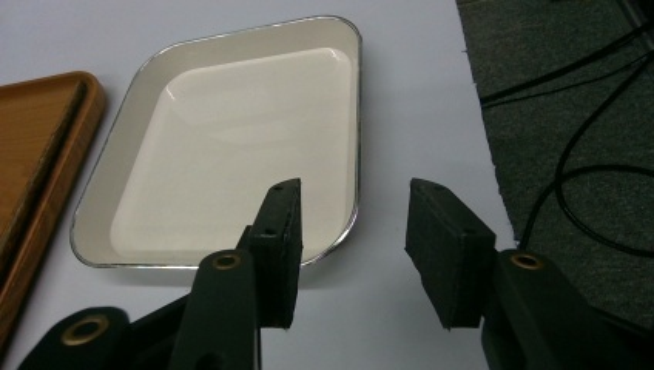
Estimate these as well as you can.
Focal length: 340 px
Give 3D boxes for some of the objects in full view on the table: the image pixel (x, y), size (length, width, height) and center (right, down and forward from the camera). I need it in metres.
1. white metal tray: [196, 144], [0.148, 0.144, 0.015], [-0.056, -0.028, 0.187] m

